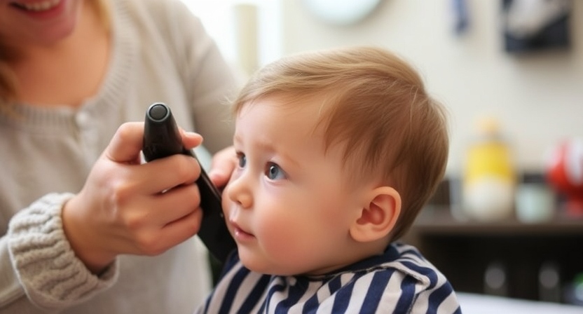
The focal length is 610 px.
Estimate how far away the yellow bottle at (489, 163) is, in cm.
166.9
